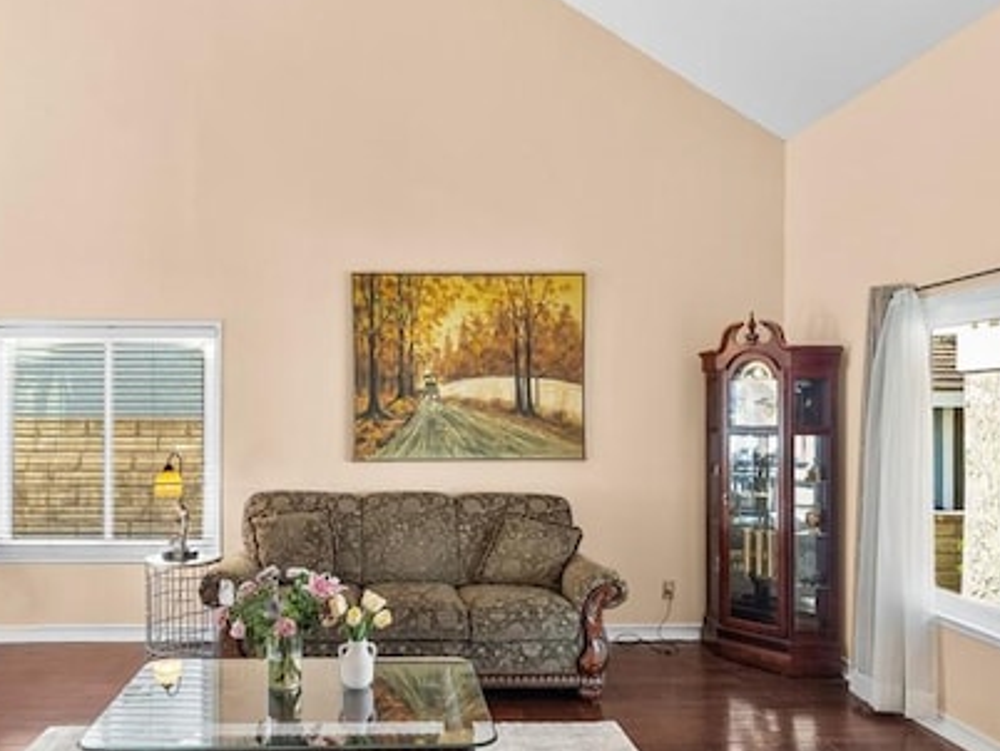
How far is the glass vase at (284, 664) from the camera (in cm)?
353.7
